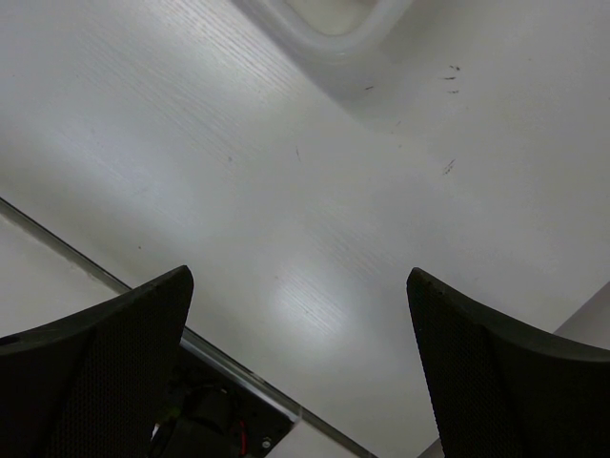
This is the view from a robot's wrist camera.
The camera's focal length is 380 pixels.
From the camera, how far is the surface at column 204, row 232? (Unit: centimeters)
~41.9 cm

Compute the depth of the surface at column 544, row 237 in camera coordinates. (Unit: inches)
~16.2 in

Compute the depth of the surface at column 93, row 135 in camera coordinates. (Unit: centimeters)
~39.5 cm

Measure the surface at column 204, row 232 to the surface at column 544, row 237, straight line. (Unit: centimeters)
~37.9 cm

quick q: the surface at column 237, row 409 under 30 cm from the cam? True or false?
false

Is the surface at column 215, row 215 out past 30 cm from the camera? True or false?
true

